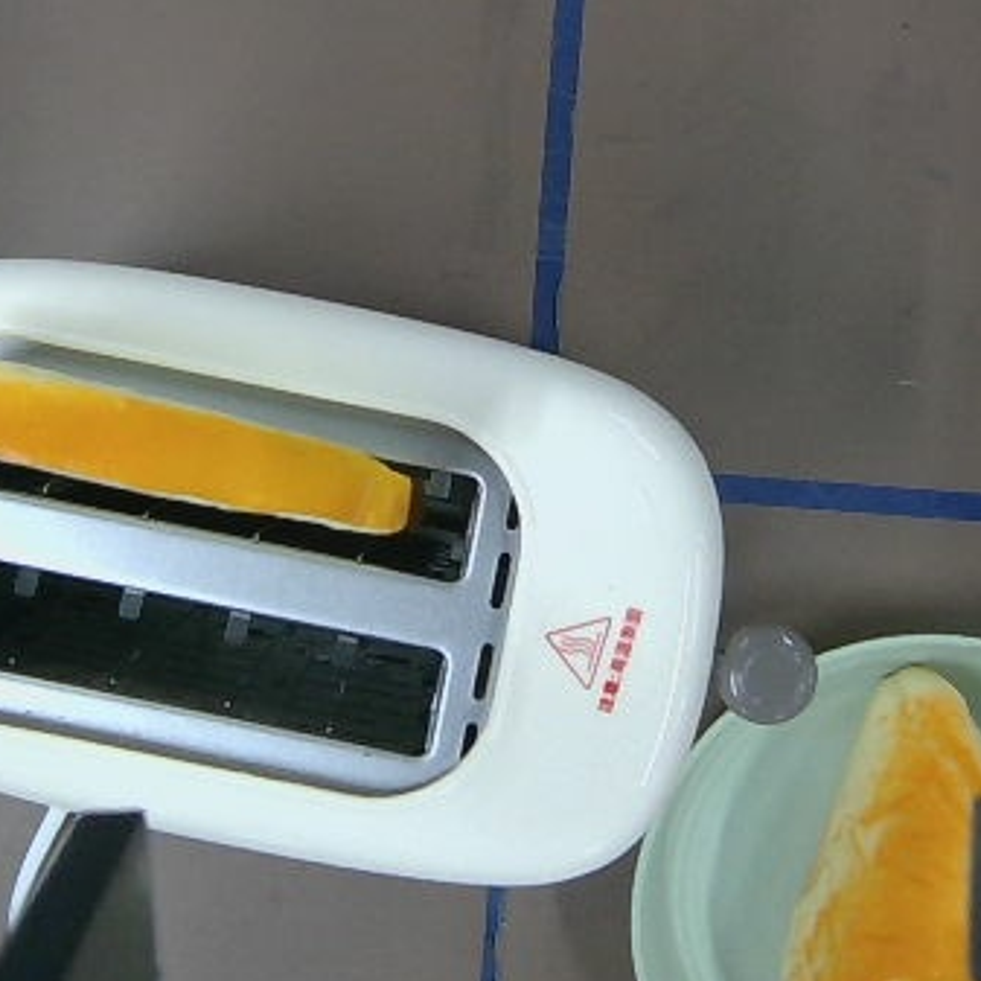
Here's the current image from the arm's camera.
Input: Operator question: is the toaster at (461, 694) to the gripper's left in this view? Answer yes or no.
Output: yes
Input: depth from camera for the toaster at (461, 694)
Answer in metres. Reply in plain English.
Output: The camera's distance to the toaster at (461, 694) comes out to 0.316 m.
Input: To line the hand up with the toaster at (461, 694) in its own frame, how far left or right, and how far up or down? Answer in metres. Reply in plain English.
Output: To center the toaster at (461, 694) on the tool axis, the gripper moves 0.011 m to the left and 0.038 m down.
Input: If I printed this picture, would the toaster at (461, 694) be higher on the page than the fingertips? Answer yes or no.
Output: Yes.
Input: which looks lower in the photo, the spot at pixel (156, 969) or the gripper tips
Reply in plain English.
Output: The spot at pixel (156, 969) is lower in the photo.
